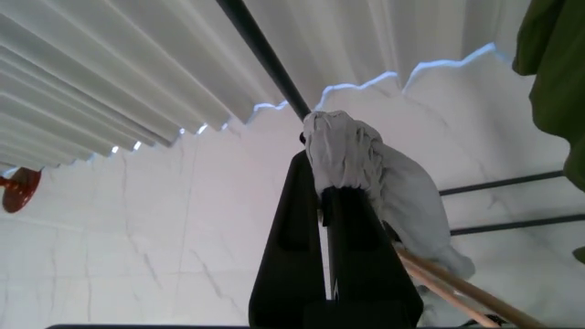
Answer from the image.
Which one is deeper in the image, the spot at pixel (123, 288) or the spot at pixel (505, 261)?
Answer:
the spot at pixel (123, 288)
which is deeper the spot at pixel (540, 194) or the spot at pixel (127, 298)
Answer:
the spot at pixel (127, 298)
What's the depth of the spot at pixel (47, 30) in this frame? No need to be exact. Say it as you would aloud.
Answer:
one hundred four centimetres
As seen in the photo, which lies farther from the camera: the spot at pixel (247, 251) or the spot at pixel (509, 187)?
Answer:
the spot at pixel (247, 251)
